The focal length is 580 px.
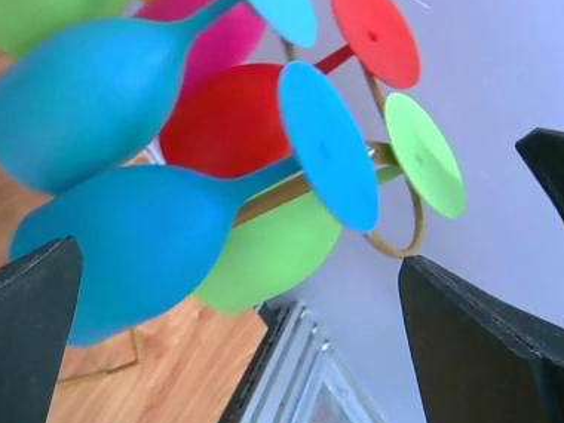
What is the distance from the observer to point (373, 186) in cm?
25.5

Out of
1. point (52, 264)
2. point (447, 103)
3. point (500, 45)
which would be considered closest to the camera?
point (52, 264)

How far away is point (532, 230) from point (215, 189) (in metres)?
0.48

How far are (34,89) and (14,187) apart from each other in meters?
0.26

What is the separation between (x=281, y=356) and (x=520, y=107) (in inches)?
15.48

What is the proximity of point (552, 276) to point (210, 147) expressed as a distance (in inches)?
18.03

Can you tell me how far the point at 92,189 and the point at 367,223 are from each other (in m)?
0.13

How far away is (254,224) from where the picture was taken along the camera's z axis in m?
0.34

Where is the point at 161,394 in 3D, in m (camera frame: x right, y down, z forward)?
(-0.116, 0.174, 0.552)

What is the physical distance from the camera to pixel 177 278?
0.871 feet

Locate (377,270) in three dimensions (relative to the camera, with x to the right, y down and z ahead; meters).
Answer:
(0.118, 0.073, 0.739)

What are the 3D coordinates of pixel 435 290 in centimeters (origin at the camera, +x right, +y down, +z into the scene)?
(3.2, 1.6, 12.4)

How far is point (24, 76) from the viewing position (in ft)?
0.92

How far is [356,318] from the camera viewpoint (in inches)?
30.93

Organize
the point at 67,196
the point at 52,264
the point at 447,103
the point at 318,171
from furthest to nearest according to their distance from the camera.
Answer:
1. the point at 447,103
2. the point at 67,196
3. the point at 318,171
4. the point at 52,264

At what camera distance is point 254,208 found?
12.57 inches

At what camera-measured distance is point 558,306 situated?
67.4 cm

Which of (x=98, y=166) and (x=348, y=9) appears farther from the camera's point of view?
(x=348, y=9)

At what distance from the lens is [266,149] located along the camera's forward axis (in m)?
0.37

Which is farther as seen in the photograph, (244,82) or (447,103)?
(447,103)

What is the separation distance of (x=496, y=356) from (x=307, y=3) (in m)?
0.22

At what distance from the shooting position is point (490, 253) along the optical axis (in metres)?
0.67

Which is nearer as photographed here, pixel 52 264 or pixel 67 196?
pixel 52 264
